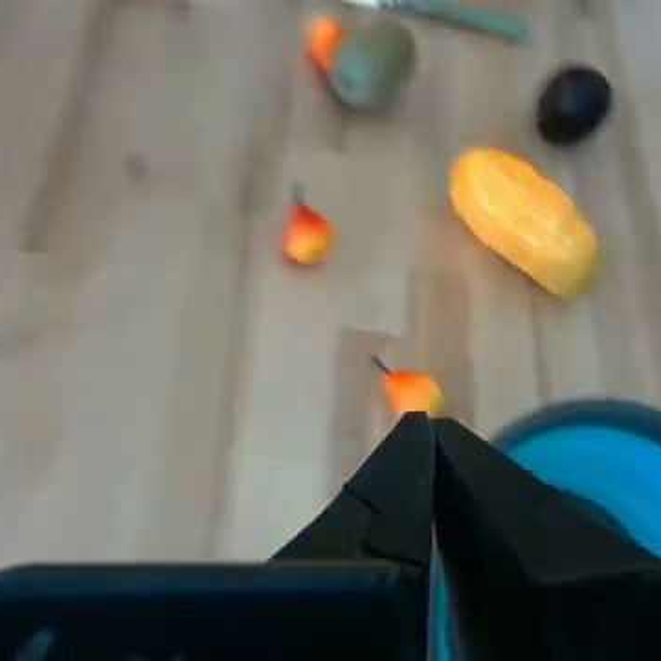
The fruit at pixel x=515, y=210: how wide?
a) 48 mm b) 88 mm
a

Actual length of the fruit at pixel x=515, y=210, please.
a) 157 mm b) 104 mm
b

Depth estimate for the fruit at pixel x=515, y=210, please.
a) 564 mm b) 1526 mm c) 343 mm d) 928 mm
c

